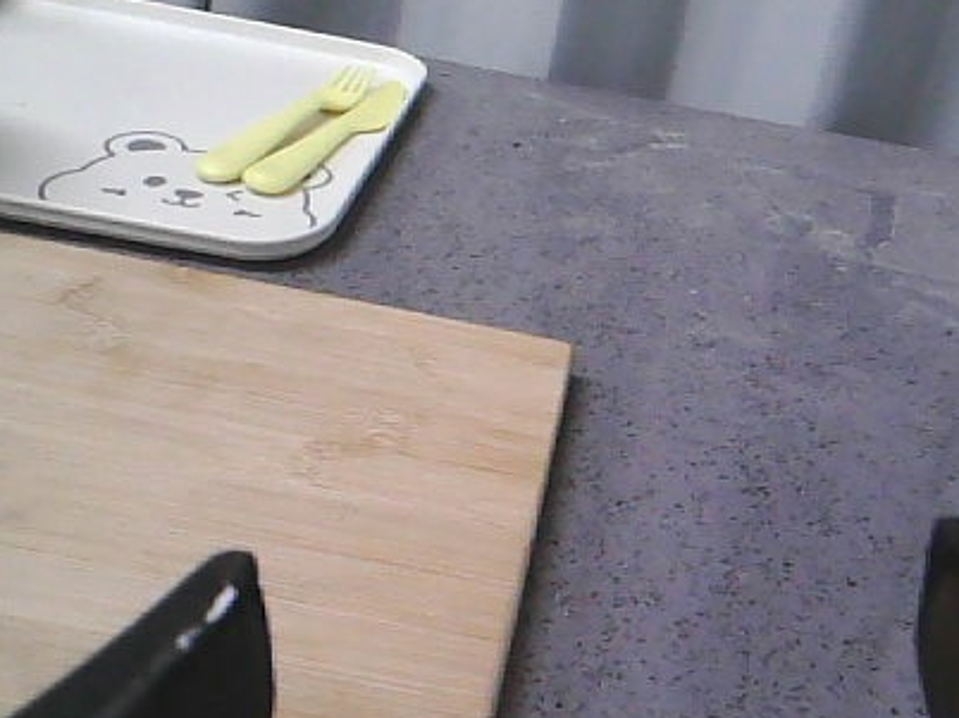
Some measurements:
Would a 40cm advance of the TCP along its approach vector fall short of the wooden cutting board seen at (139, 475)?
a. No b. Yes
a. No
Compared with the jaws, is the wooden cutting board seen at (139, 475) on the left or the right?
a. right b. left
b. left
